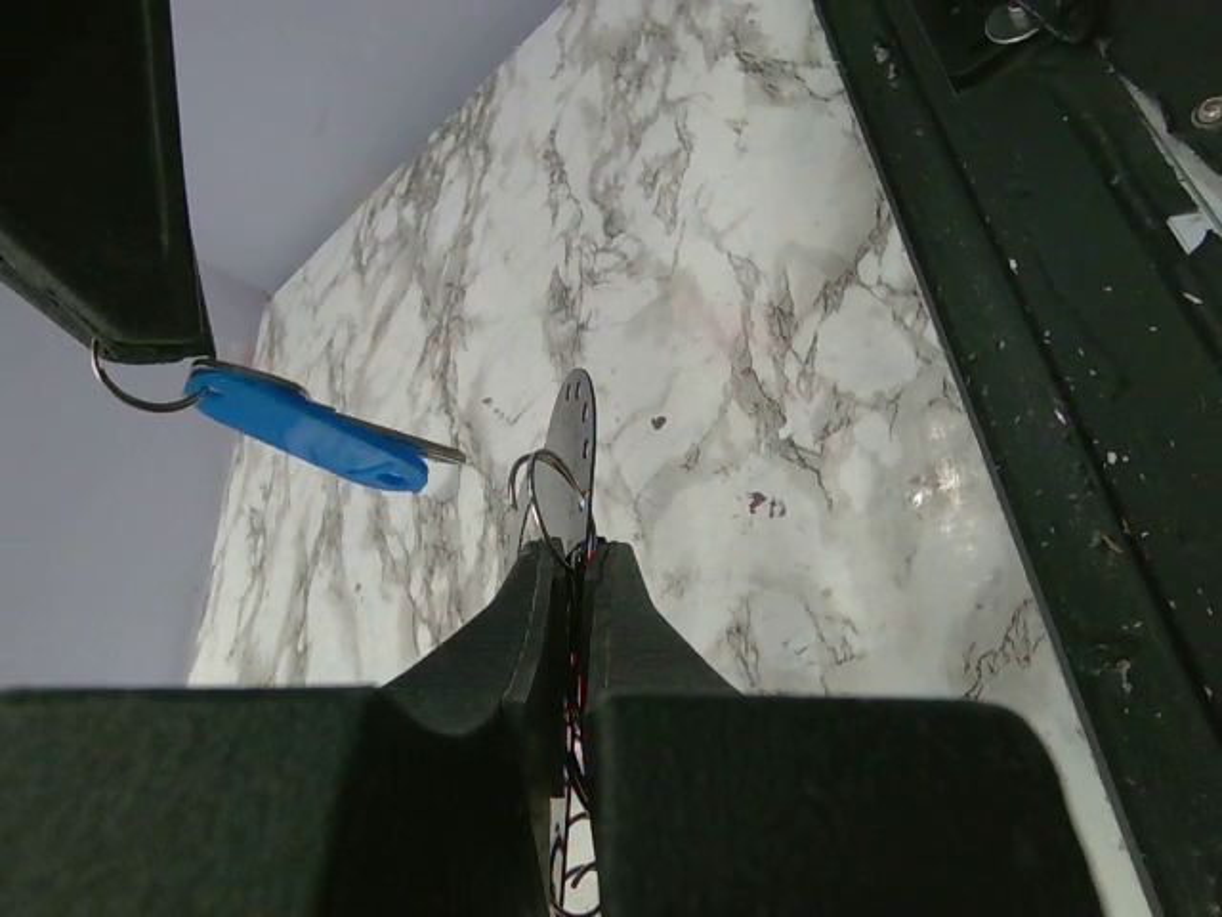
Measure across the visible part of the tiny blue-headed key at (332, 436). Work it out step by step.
Actual size ≈ 4.3 cm
Edges: (187, 376), (427, 475)
Size in pixels = √((427 − 187)² + (475 − 376)²) = 260 px
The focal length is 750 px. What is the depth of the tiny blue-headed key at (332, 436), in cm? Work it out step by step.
Distance = focal length × actual size ÷ size in pixels = 750 × 4.3 ÷ 260 = 12.4 cm
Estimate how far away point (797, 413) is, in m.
0.33
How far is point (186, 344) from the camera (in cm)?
12.2
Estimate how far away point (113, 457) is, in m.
0.73
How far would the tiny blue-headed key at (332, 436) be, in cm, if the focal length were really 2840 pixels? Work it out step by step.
Distance = focal length × actual size ÷ size in pixels = 2840 × 4.3 ÷ 260 = 47.0 cm
